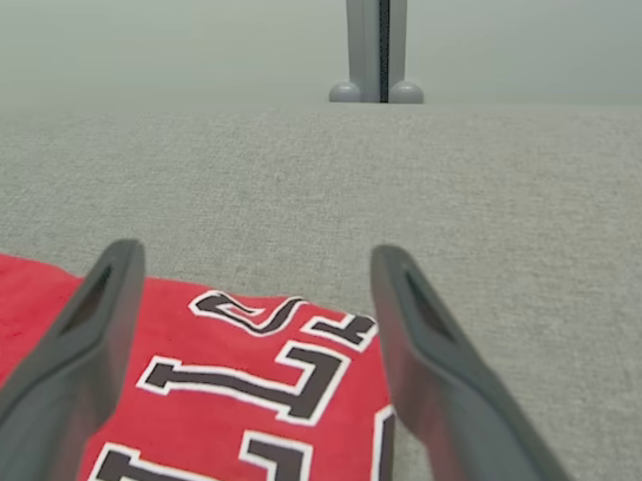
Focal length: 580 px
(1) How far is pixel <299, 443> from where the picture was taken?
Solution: Roughly 16.6 centimeters.
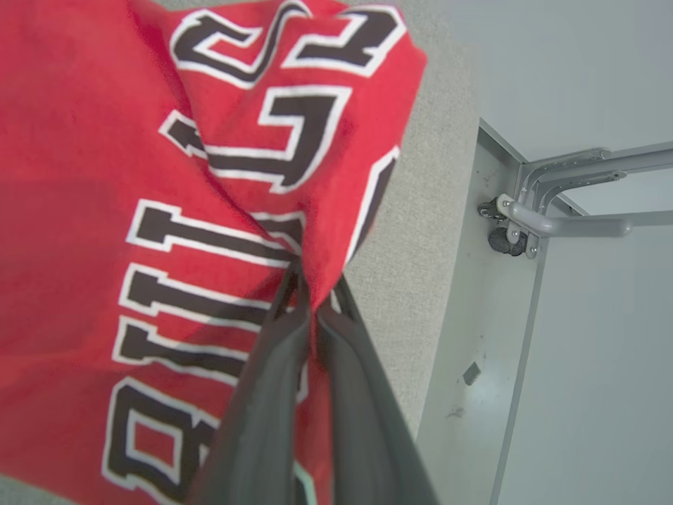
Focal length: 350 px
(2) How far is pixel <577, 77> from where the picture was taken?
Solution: Roughly 57.2 centimeters.
